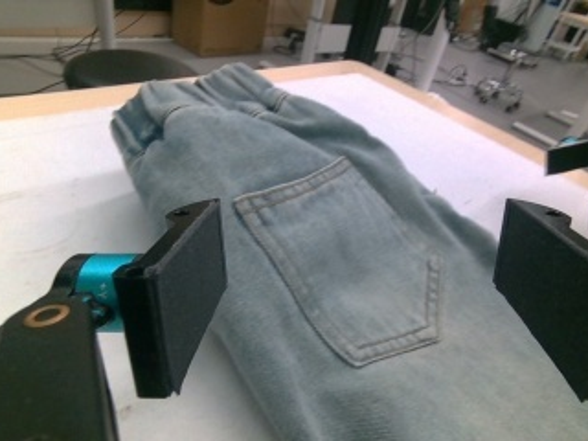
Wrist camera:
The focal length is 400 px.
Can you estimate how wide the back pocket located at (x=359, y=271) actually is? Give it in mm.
105 millimetres

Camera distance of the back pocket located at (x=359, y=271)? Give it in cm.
21.3 centimetres

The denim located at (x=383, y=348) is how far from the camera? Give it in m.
0.194 metres

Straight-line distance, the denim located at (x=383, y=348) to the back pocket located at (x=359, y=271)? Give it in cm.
4.1 centimetres

